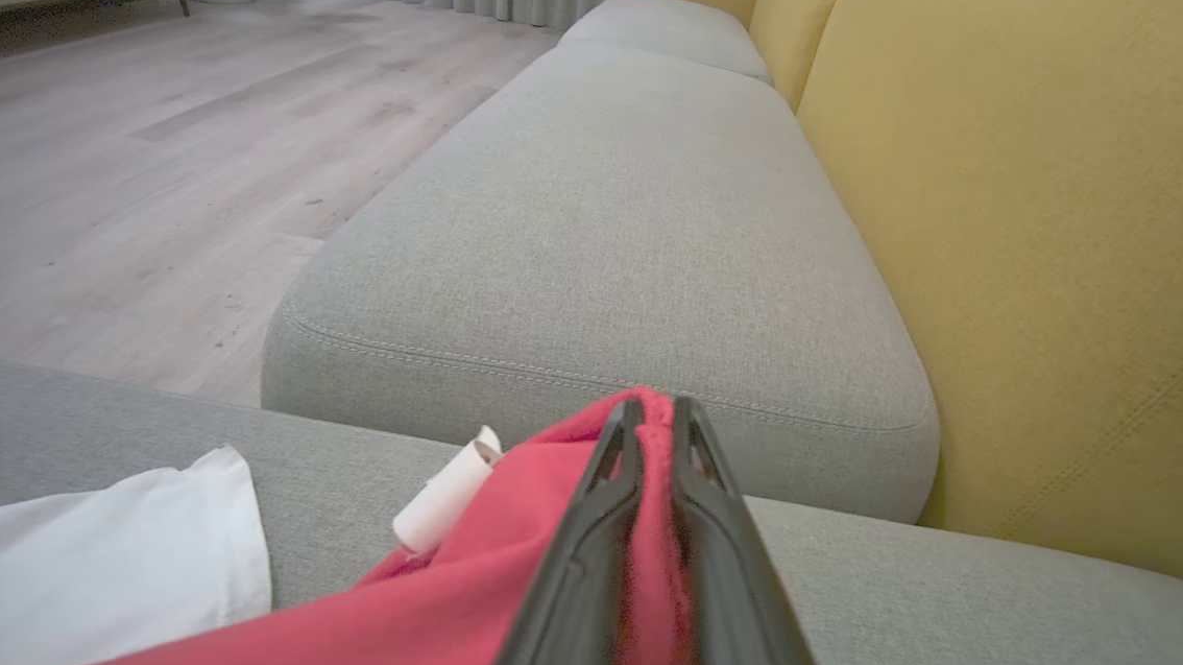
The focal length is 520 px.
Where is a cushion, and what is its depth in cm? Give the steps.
Position in the image: (610, 247)
Opposite edges: (357, 214), (894, 306)
Size in the image = √((894 − 357)² + (306 − 214)²) = 545 px
Real size ≈ 51.0 cm
Distance from the camera = focal length × real size ÷ size in the image = 520 × 51.0 ÷ 545 = 48.7 cm
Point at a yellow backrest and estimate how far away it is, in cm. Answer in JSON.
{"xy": [1060, 107], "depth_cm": 39.8}
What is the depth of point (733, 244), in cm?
50.0
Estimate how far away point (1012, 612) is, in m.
0.255
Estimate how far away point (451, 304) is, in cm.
38.3
